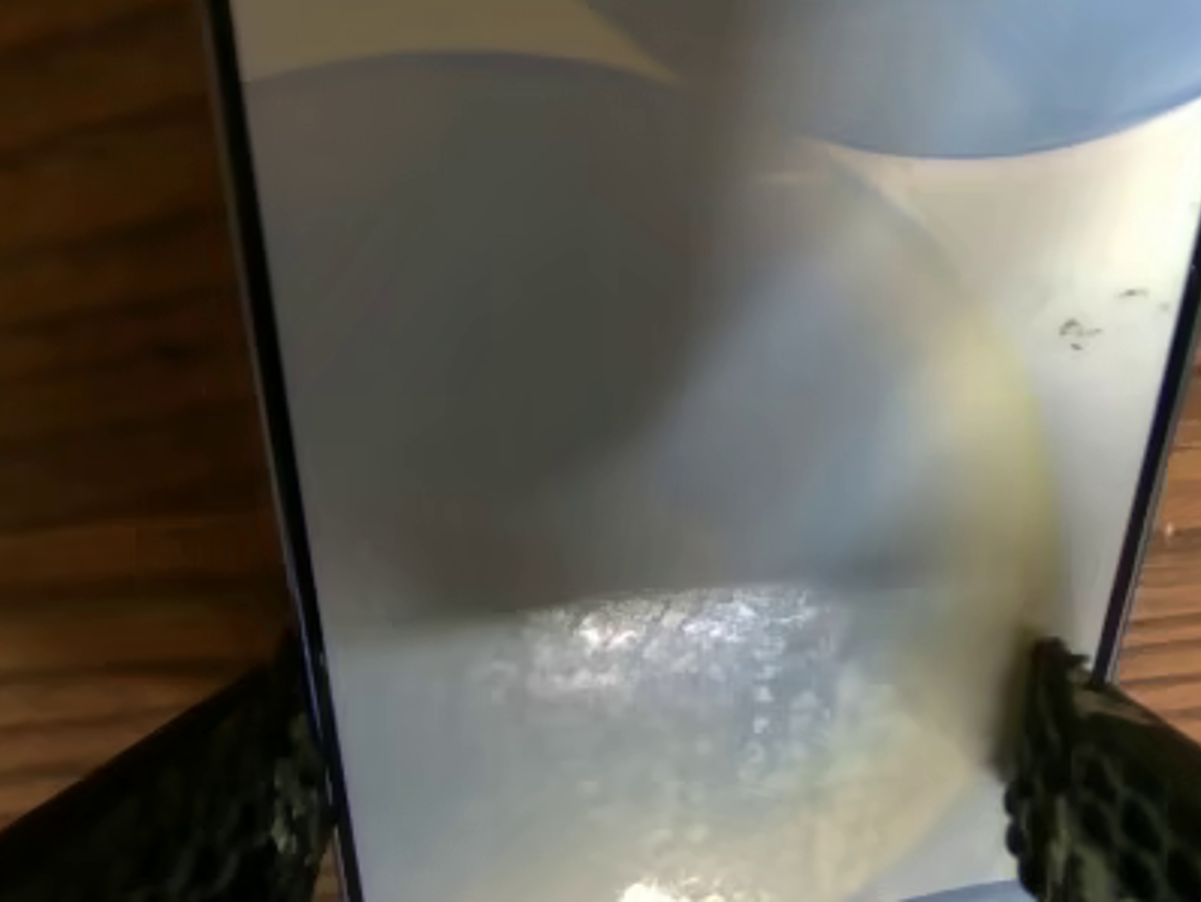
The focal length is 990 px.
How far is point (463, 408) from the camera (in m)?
0.083
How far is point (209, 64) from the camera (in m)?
0.074
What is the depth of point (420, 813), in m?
0.098
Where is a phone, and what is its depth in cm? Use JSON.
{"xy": [734, 104], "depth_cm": 7.5}
